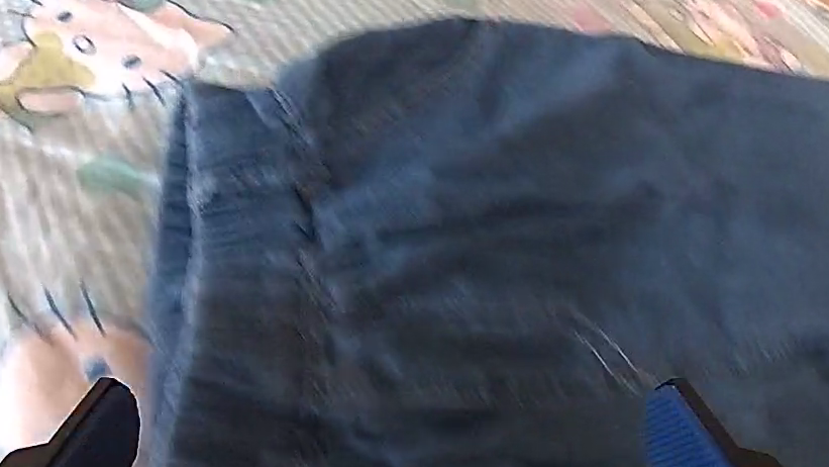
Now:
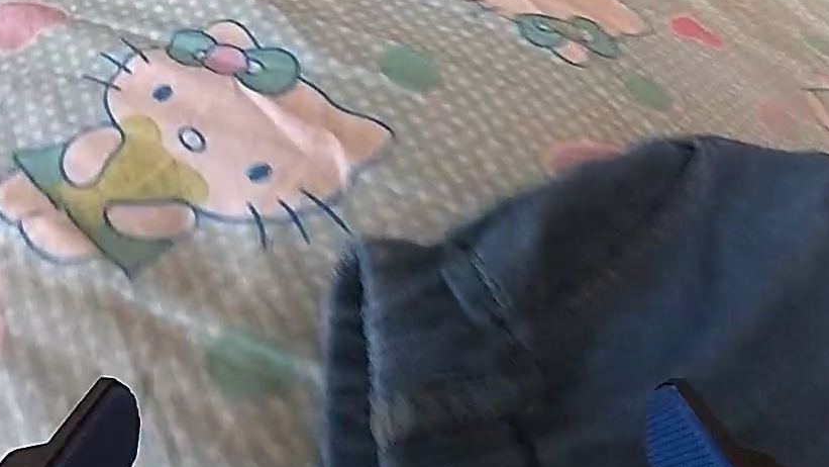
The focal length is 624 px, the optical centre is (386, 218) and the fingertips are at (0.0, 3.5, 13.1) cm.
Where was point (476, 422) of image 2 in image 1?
[264, 189]
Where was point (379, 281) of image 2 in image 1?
[198, 100]
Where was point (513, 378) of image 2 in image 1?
[297, 163]
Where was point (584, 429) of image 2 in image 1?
[356, 196]
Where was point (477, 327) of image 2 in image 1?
[270, 128]
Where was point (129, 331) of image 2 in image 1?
[27, 164]
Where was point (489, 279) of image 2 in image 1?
[281, 97]
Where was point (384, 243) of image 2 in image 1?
[210, 85]
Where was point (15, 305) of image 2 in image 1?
out of view
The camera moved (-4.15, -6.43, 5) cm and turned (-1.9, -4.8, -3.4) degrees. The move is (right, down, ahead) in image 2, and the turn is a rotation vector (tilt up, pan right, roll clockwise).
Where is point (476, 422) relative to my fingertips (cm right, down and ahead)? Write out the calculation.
Same point in image 1: (264, 189)
Lens distortion: small
Corrected for the turn = (264, 189) rotated by (1.9, 4.8, 3.4) degrees = (320, 163)
Disparity in y = 163 - 422 = -259 px
Pixels from centre = 163 - 218 = -55 px
Depth = (focal length · move down - pixels from centre · move ahead) / disparity = (624 · (-6.43) - (-55) · 5) / (-259) = (-4012.32 - (-275)) / (-259) = -3737.32 / (-259) = 14.4 cm
Right of the camera ≈ 2.2 cm
Down from the camera ≈ 4.9 cm
From the fingertips = (right, down, depth) - fingertips = (2.2, 4.9, 14.4) - (0.0, 3.5, 13.1) = (2.2, 1.4, 1.3) cm
Between the fingers? maybe
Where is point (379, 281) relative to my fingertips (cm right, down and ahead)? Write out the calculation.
Same point in image 1: (198, 100)
Lens distortion: small
Corrected for the turn = (198, 100) rotated by (1.9, 4.8, 3.4) degrees = (260, 72)
Disparity in y = 72 - 281 = -209 px
Pixels from centre = 72 - 218 = -146 px
Depth = (focal length · move down - pixels from centre · move ahead) / disparity = (624 · (-6.43) - (-146) · 5) / (-209) = (-4012.32 - (-730)) / (-209) = -3282.32 / (-209) = 15.7 cm
Right of the camera = (x - centre x) · depth / focal length = (379 - 386) · 15.7 / 624 = -0.2 cm
Down from the camera = (y - centre y) · depth / focal length = (281 - 218) · 15.7 / 624 = 1.6 cm
From the fingertips = (right, down, depth) - fingertips = (-0.2, 1.6, 15.7) - (0.0, 3.5, 13.1) = (-0.2, -1.9, 2.6) cm
Between the fingers? no
